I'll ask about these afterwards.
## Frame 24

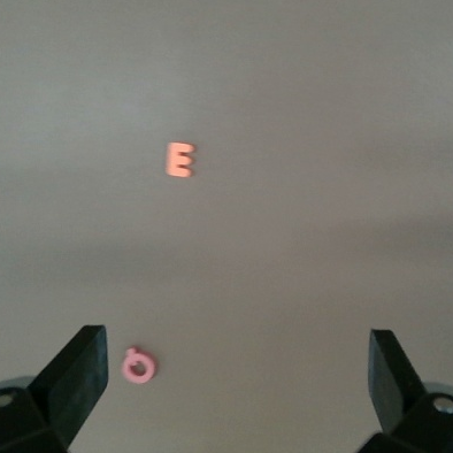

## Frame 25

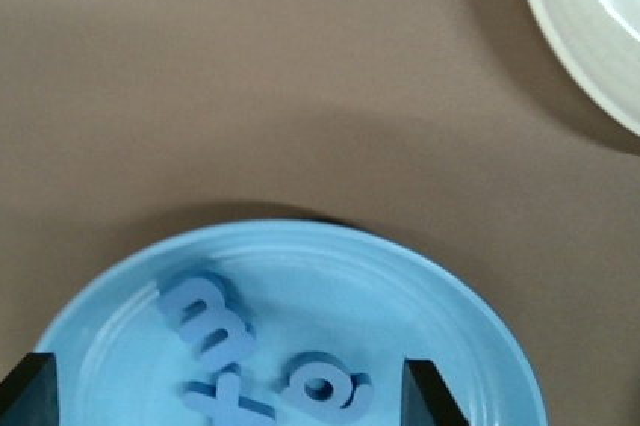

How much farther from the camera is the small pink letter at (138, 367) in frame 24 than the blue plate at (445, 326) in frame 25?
9.5 inches
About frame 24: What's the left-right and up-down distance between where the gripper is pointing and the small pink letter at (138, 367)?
left by 4.8 inches, down by 6.1 inches
